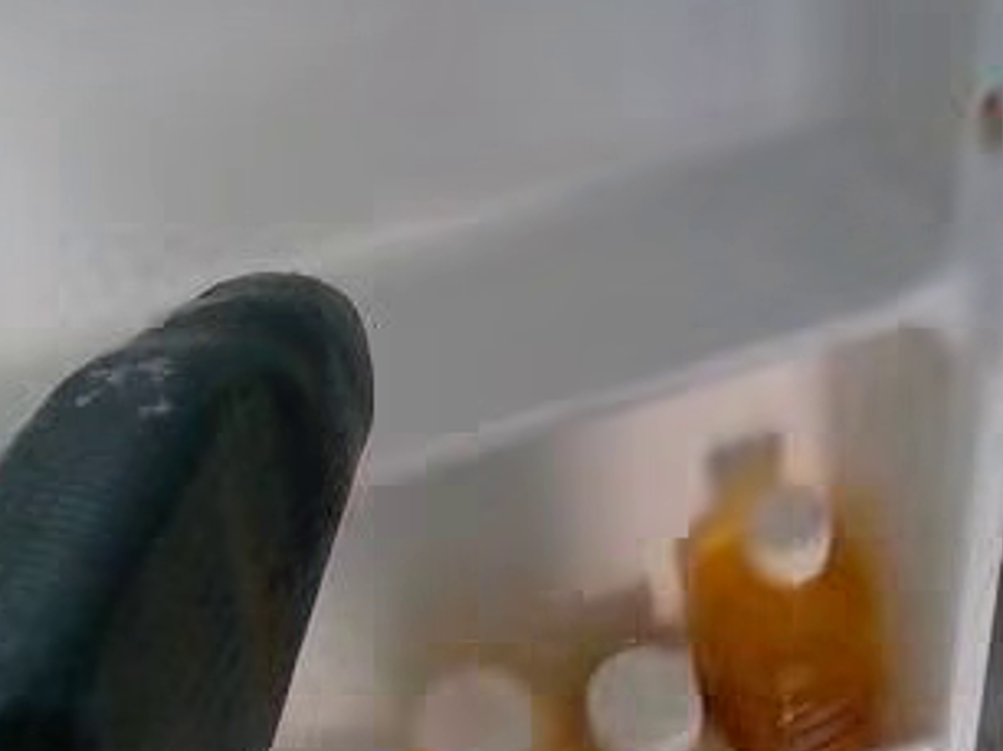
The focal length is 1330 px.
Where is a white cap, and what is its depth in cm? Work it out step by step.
Position in the image: (640, 693)
Edges: (588, 710), (703, 710)
Size in pixels = 703 − 588 = 115 px
Actual size ≈ 4.2 cm
Depth = focal length × actual size / size in pixels = 1330 × 4.2 / 115 = 48.6 cm
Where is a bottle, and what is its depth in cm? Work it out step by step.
Position in the image: (778, 601)
Edges: (699, 662), (873, 604)
Size in pixels = √((873 − 699)² + (662 − 604)²) = 183 px
Actual size ≈ 7.1 cm
Depth = focal length × actual size / size in pixels = 1330 × 7.1 / 183 = 51.6 cm
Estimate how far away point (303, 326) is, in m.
0.090
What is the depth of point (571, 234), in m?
0.338
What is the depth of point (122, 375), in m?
0.075
